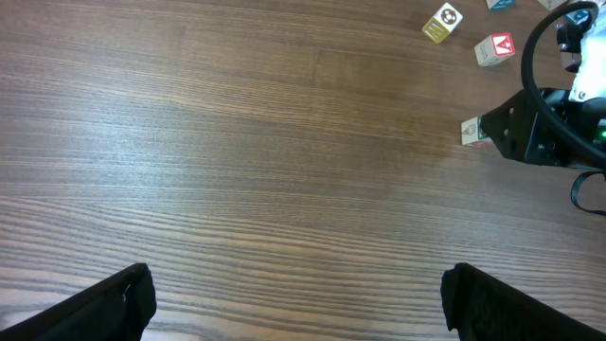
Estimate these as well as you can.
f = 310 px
**Sideways distance, fingertips to the cube @ (495, 48) in m? Positive means left.**
-0.246

**After going 0.2 meters forward, am I still short of the cube @ (495, 48)? True or false?**
True

